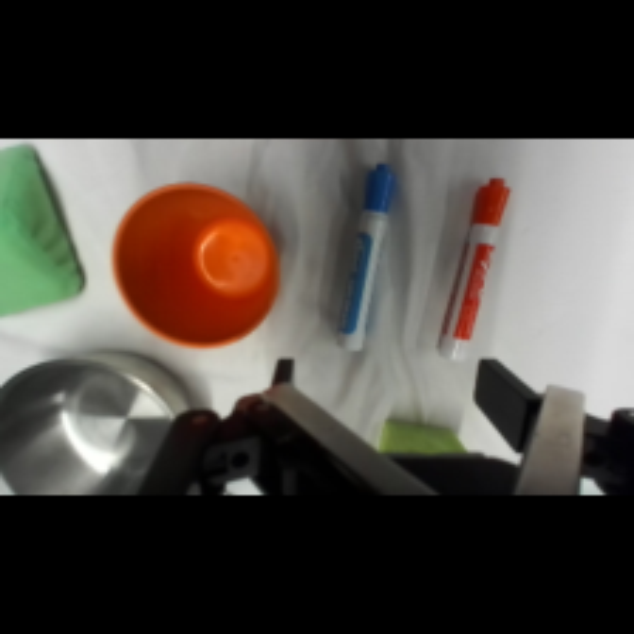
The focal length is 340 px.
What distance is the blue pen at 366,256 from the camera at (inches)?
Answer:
9 in
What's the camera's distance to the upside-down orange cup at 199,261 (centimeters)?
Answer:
23 cm
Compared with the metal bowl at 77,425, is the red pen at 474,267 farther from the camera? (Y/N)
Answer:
N
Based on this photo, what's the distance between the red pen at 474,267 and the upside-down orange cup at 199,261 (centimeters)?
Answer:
18 cm
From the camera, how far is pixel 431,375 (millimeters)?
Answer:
252 mm
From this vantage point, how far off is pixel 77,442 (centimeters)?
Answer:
26 cm
